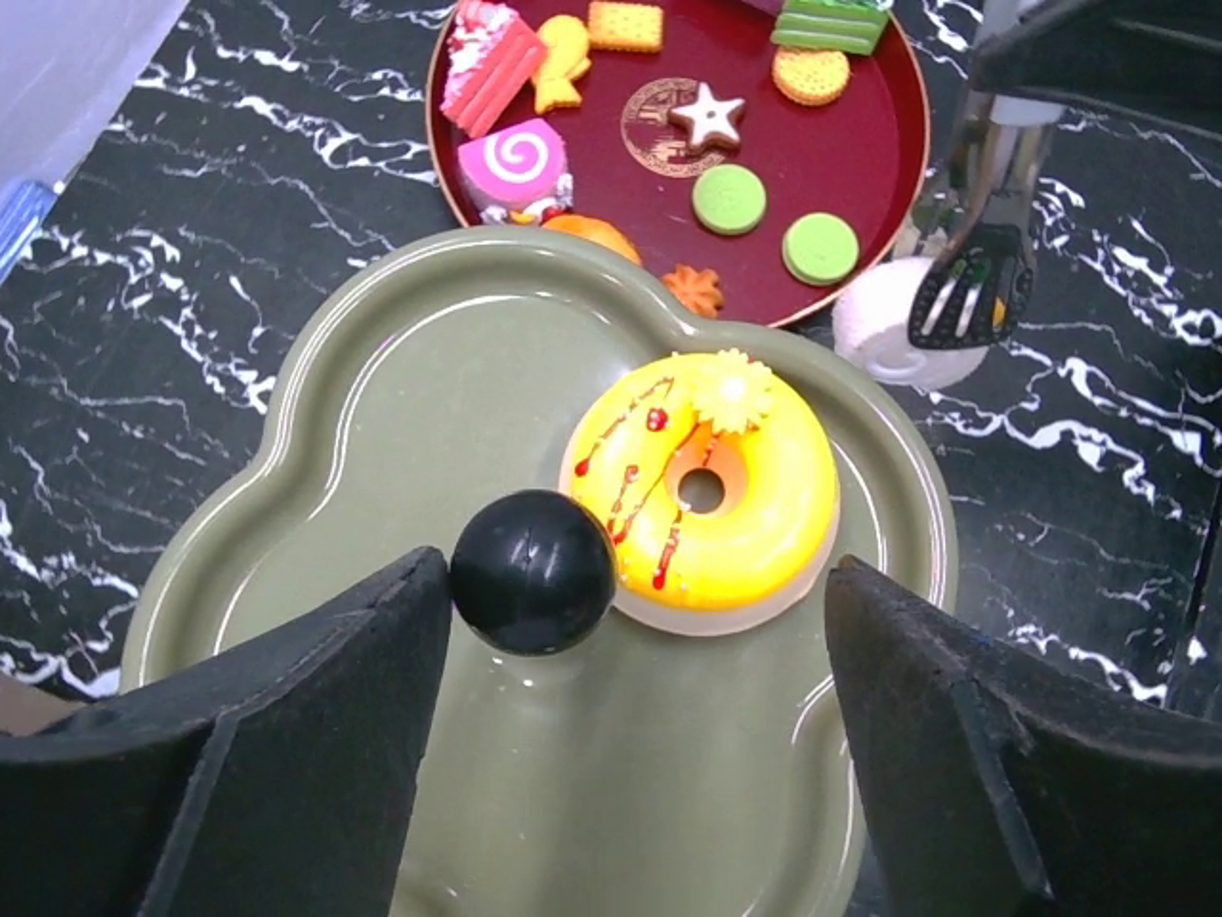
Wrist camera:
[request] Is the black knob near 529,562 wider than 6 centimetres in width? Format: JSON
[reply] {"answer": false}
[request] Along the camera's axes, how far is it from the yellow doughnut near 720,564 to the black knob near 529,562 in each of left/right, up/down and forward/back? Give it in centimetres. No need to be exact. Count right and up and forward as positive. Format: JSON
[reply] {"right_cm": -4, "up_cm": 1, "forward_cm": -5}
